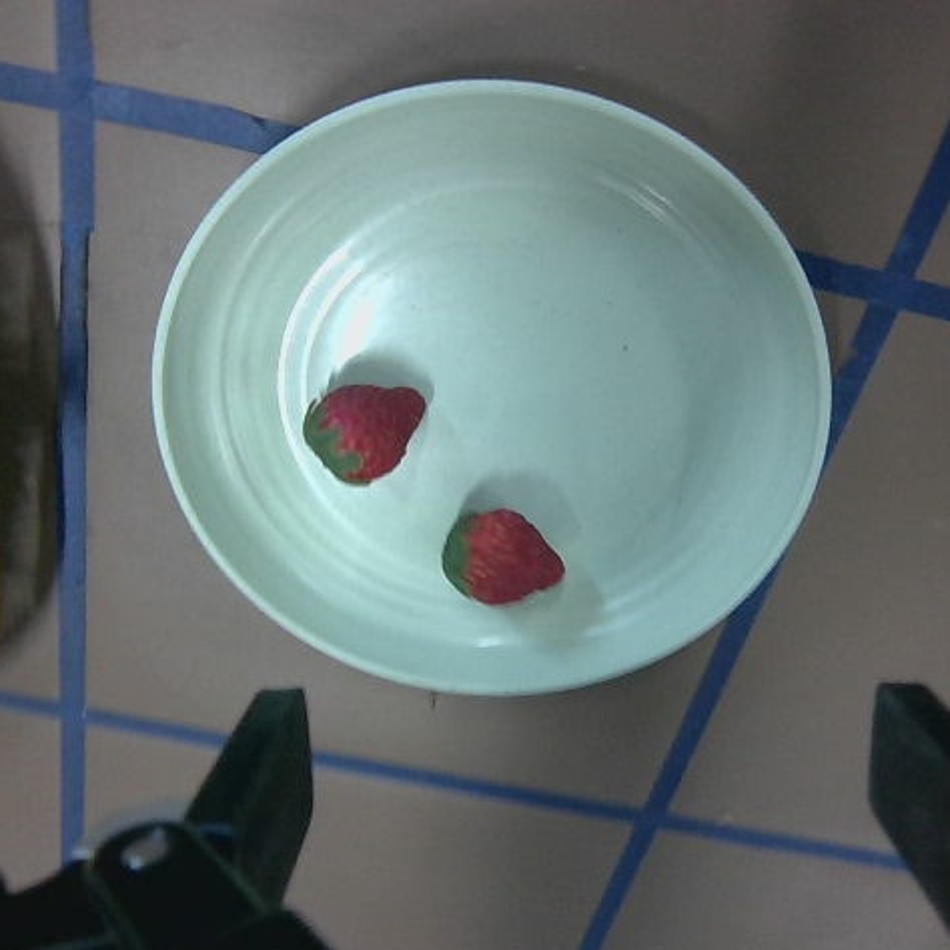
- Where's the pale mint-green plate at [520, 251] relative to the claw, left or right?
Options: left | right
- left
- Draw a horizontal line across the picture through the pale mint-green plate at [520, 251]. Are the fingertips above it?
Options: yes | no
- no
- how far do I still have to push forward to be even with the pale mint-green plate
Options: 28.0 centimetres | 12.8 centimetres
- 12.8 centimetres
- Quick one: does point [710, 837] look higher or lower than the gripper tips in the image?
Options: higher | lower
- lower
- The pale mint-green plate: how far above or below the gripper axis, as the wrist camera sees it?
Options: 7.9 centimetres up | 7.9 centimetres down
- 7.9 centimetres up
